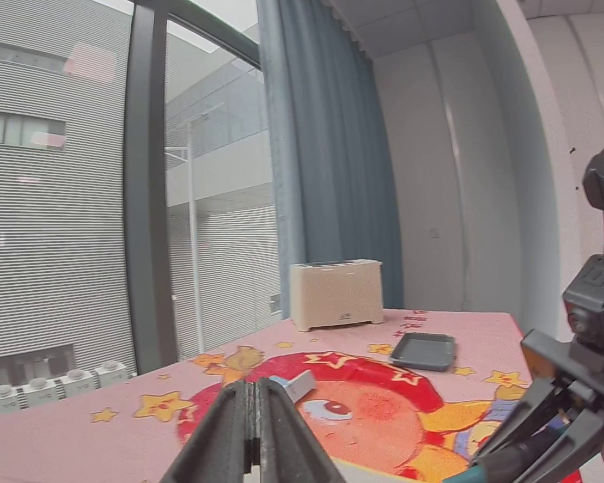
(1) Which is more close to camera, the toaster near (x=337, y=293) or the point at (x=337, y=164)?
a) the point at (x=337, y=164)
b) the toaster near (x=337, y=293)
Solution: b)
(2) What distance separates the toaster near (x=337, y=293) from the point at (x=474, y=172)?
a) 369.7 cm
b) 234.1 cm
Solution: b)
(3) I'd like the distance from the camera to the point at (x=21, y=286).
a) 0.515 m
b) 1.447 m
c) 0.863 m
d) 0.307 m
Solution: a)
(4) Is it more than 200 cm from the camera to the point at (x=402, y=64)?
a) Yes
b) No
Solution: a)
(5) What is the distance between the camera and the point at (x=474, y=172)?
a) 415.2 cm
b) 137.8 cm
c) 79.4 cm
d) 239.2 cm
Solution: d)
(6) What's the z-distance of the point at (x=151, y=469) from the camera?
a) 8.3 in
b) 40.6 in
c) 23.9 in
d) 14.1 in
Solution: a)
